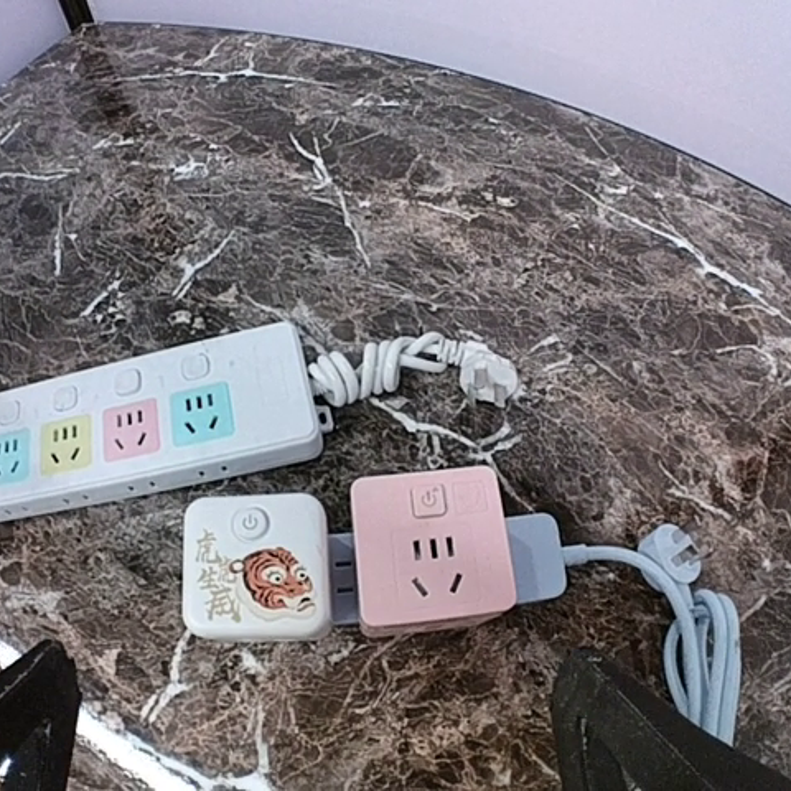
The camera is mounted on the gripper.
If the white tiger cube adapter at (257, 571) were knocked straight sideways toward the farther of the photo's left and right edges, which edge would it head for, left or right?
right
After rotating the image a quarter turn to the left, would the pink cube adapter at (430, 547) sit above or below the white tiger cube adapter at (257, 571)?
above
Swiping the plug at (669, 552) away from the gripper: left or right, from the camera's view?
right
Consider two statements: the pink cube adapter at (430, 547) is to the right of the plug at (669, 552), and the pink cube adapter at (430, 547) is to the left of the plug at (669, 552). Which statement fails, the second claim or the first claim?
the first claim
